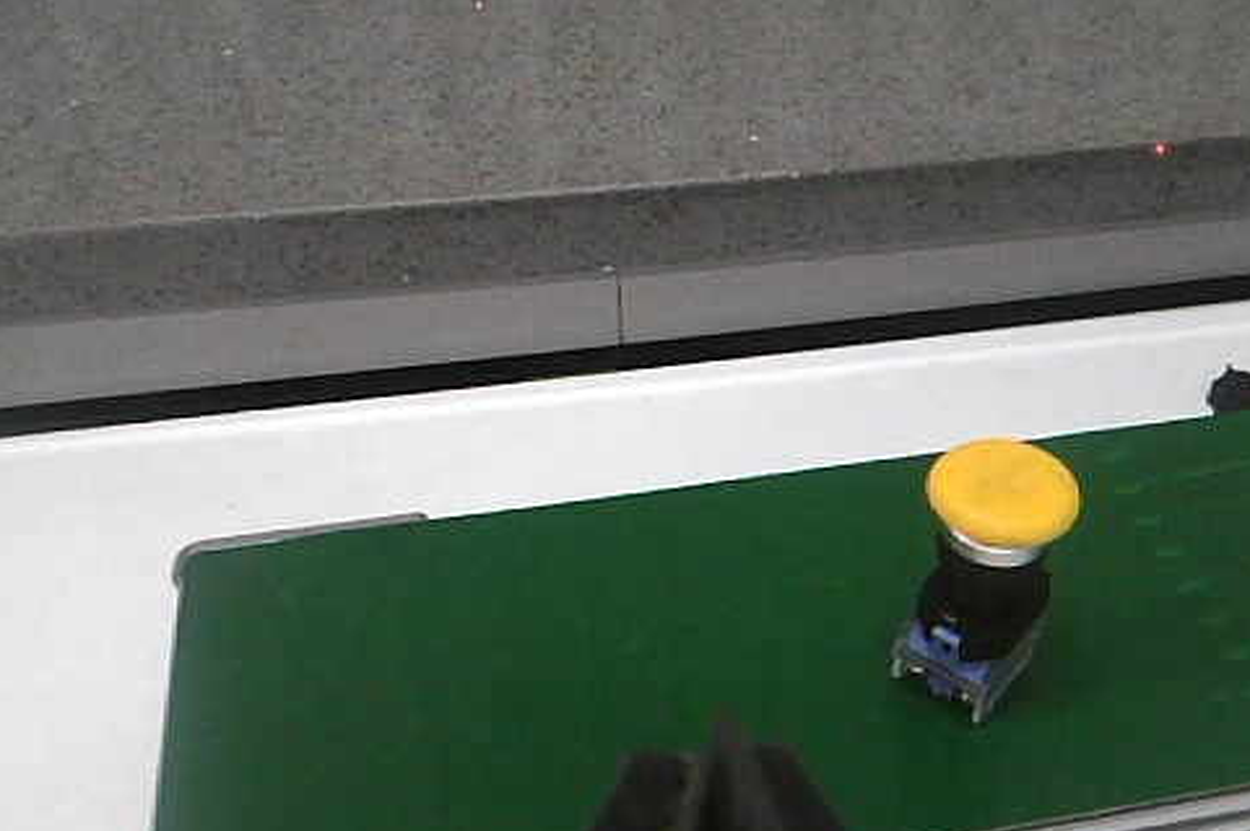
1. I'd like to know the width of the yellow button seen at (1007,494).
36 millimeters.
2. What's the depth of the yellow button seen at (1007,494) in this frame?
308 millimeters.
